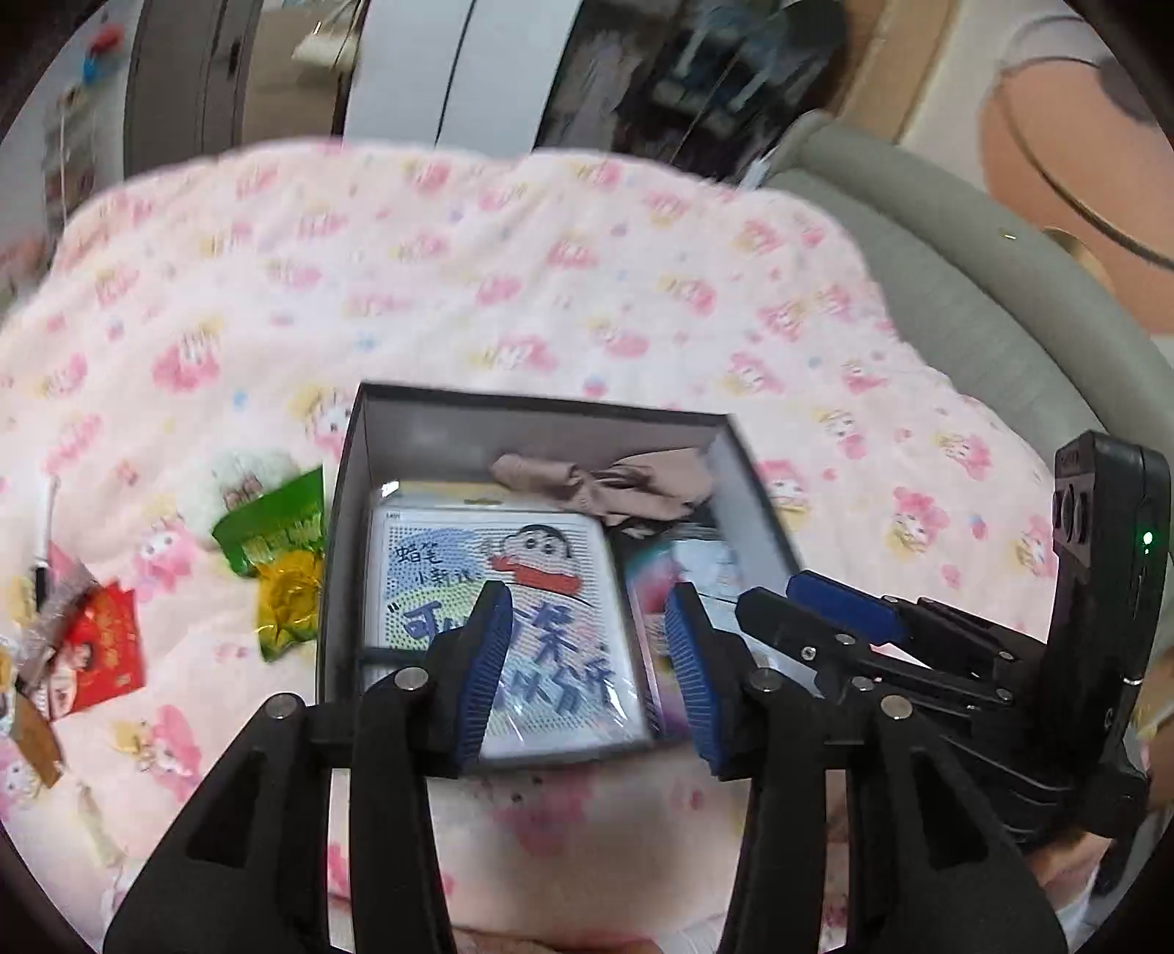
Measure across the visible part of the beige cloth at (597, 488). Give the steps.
True span ≈ 16.2 cm
Edges: (519, 491), (712, 485)
Span in the image = √((712 - 519)² + (491 - 485)²) = 193 px
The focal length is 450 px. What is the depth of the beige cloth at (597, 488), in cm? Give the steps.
Distance = focal length · true span / span in the image = 450 · 16.2 / 193 = 37.8 cm
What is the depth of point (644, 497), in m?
0.355
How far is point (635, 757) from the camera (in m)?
0.263
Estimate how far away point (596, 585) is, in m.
0.306
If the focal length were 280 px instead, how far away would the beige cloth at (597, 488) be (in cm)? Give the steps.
Distance = focal length · true span / span in the image = 280 · 16.2 / 193 = 23.5 cm
